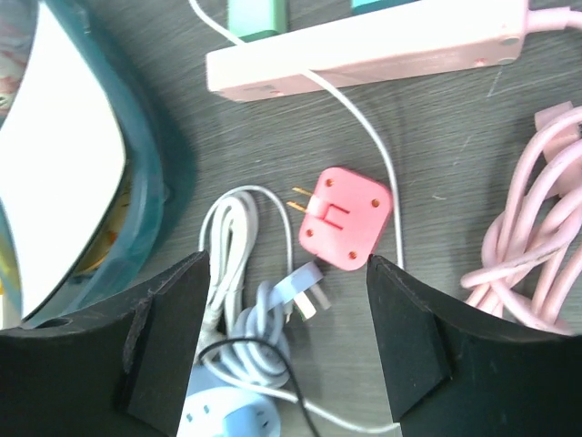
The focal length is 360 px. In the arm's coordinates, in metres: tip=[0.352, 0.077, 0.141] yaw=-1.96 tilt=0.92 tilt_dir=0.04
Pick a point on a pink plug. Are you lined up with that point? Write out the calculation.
Pink plug: at (348, 209)
Spot straight below the gripper: (364, 236)
Offset right in the picture ≈ -0.012 m
Offset up in the picture ≈ 0.018 m
Picture right, in the arm's axes = (cos(yaw), sin(yaw)) = (cos(-1.96), sin(-1.96)) = (-0.379, -0.925)
Picture up, in the arm's axes = (-sin(yaw), cos(yaw)) = (0.925, -0.379)
Move = offset right × picture right + offset up × picture up = -0.012 × (-0.379, -0.925) + 0.018 × (0.925, -0.379) = (0.021, 0.004) m
Target = tip + move = (0.352, 0.077) + (0.021, 0.004) = (0.373, 0.081) m
Length of the move = √(0.021² + 0.004²) = 0.021 m
Lined up (within 0.02 m)? 0.021 ≥ 0.02, so no
